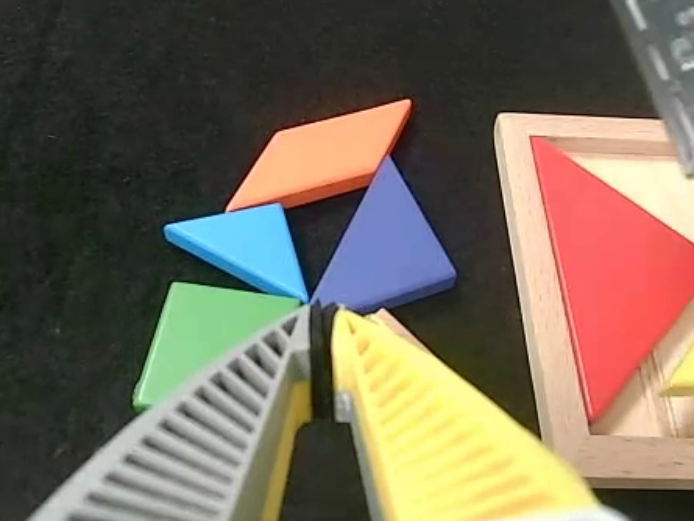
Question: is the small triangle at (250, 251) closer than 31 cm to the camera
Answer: yes

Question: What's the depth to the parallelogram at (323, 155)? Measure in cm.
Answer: about 21.1 cm

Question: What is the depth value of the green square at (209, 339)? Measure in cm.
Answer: about 17.7 cm

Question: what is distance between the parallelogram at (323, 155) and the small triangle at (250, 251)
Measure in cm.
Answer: about 4.0 cm

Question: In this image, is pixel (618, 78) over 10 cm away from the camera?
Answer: yes

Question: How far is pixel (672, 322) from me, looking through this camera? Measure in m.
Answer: about 0.191 m

